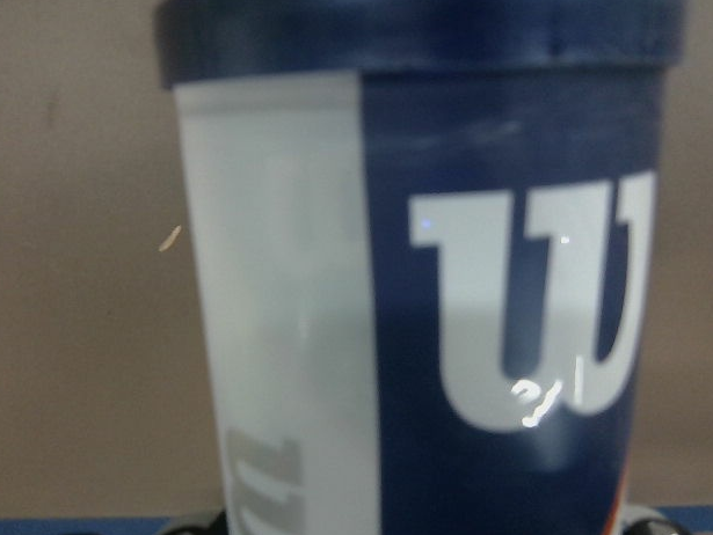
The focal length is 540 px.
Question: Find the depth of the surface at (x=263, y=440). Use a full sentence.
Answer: The distance from the camera to the surface at (x=263, y=440) comes out to 14 centimetres.

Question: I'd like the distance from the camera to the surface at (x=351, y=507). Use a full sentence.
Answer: The surface at (x=351, y=507) is at a depth of 13 centimetres.

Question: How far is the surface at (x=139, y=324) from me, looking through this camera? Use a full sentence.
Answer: Along the camera's viewing axis, the surface at (x=139, y=324) is 17 centimetres out.

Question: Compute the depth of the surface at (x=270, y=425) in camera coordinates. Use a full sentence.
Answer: Seen from the camera, the surface at (x=270, y=425) lies at a depth of 14 centimetres.

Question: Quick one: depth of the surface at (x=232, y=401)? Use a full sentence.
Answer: The distance from the camera to the surface at (x=232, y=401) comes out to 16 centimetres.

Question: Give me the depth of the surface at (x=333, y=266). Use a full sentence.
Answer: The estimated depth of the surface at (x=333, y=266) from the camera is 14 centimetres.

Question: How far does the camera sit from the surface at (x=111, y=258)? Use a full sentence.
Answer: The distance from the camera to the surface at (x=111, y=258) comes out to 17 centimetres.

